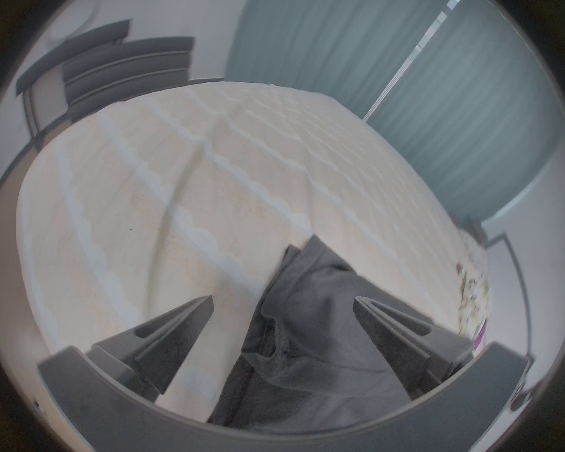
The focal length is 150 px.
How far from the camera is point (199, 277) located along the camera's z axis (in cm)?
9.8

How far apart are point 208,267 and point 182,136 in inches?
6.62

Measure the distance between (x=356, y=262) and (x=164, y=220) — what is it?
0.658ft

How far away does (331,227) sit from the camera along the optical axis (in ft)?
0.59

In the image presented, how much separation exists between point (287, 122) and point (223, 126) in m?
0.16

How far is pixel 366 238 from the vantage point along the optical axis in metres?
0.20

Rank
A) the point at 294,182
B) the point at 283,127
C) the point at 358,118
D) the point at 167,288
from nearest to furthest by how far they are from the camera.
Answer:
the point at 167,288 → the point at 294,182 → the point at 283,127 → the point at 358,118

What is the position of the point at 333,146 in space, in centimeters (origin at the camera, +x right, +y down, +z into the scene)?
(12.0, -18.2, 31.8)

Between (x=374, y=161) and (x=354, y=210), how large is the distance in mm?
302

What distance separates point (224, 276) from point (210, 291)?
1.5 cm

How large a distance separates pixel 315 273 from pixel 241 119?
10.55 inches

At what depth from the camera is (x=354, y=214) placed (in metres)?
0.21

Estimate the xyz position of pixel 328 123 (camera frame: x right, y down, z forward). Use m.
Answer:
(0.150, -0.329, 0.423)

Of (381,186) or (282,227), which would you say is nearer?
(282,227)

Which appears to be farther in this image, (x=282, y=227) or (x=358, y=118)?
(x=358, y=118)

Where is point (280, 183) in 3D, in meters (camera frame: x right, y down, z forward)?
(-0.002, -0.050, 0.179)

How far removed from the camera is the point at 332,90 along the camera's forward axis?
107.5 cm

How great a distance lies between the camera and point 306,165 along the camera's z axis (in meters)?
0.22

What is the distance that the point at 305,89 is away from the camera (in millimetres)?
1180

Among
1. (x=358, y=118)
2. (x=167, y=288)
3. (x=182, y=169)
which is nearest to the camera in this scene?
(x=167, y=288)

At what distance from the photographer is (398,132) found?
1.00 meters

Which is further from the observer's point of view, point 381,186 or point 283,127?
point 381,186

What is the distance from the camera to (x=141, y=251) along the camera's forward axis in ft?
0.28
